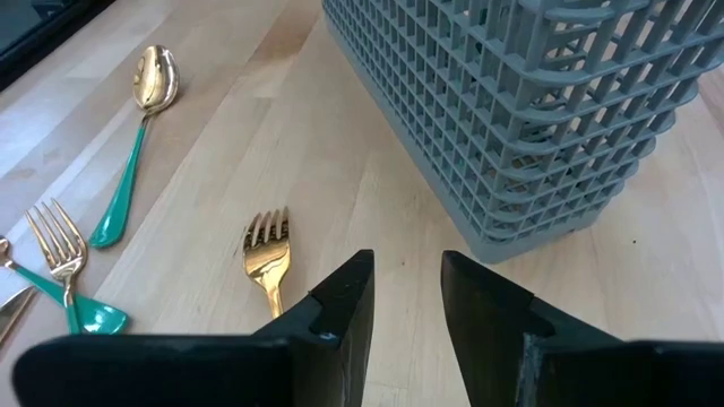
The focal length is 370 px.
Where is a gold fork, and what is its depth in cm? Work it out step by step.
Position in the image: (267, 253)
Opposite edges: (244, 262), (290, 262)
Apparent span = 290 - 244 = 46 px
Actual span ≈ 2.5 cm
Distance from the camera = focal length × actual span / apparent span = 370 × 2.5 / 46 = 20.1 cm
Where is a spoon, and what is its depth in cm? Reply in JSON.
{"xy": [156, 74], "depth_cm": 32.0}
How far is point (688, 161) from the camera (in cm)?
24.0
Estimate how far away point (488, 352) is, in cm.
7.2
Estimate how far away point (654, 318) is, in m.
0.182
